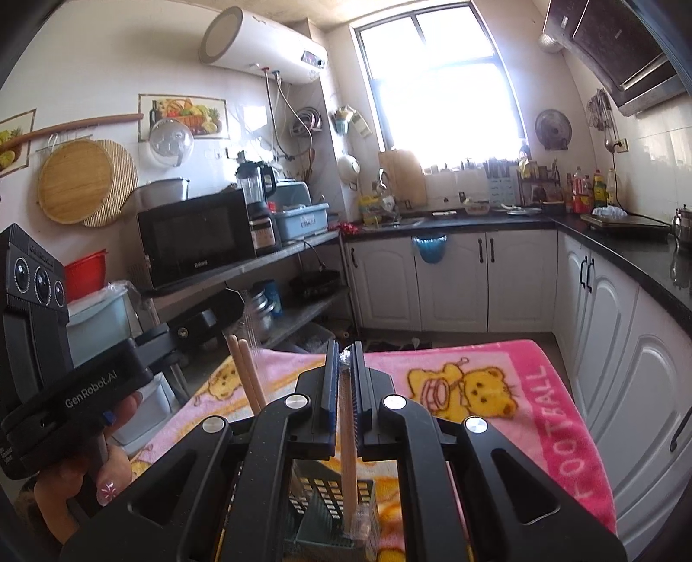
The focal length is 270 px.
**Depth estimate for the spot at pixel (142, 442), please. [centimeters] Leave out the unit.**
58.1

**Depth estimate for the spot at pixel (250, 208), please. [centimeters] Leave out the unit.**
108.5

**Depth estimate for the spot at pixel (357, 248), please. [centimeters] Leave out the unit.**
159.4

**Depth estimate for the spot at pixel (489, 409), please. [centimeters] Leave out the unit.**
35.9

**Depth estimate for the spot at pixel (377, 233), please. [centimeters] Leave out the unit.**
149.6

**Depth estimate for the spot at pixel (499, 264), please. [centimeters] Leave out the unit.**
120.8

